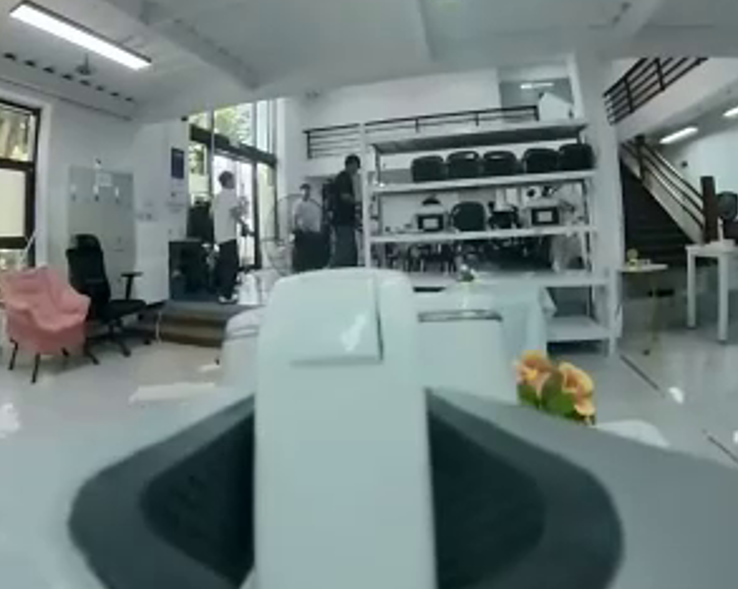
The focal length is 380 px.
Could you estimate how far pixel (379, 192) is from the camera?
3.120 m
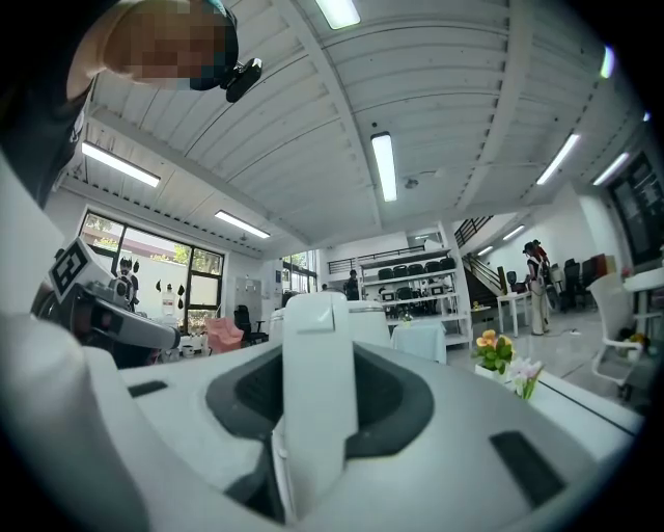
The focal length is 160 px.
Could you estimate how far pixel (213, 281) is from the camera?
3.832 m
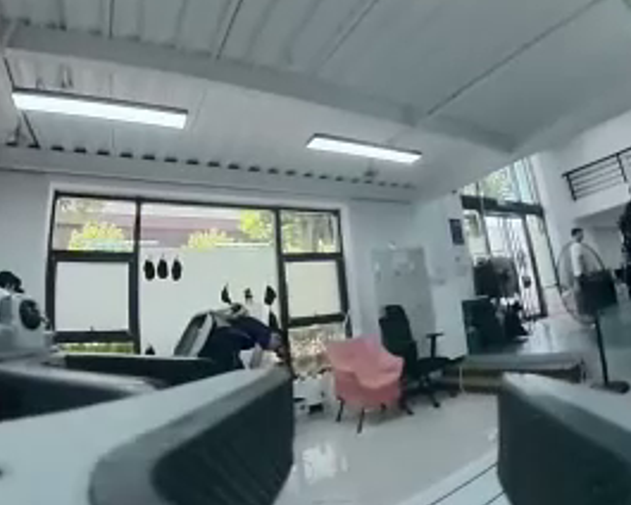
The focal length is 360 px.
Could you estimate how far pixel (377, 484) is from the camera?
2.293 m
